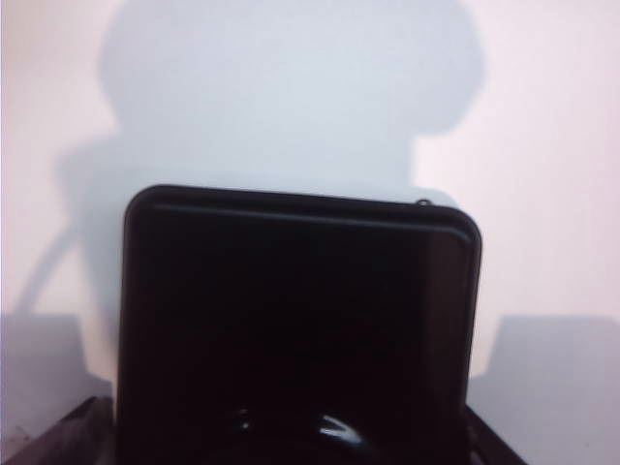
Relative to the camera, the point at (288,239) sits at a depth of 0.083 meters.
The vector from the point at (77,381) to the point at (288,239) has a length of 0.064 meters.
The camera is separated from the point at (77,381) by 0.104 meters.
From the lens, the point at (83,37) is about 0.095 meters away.
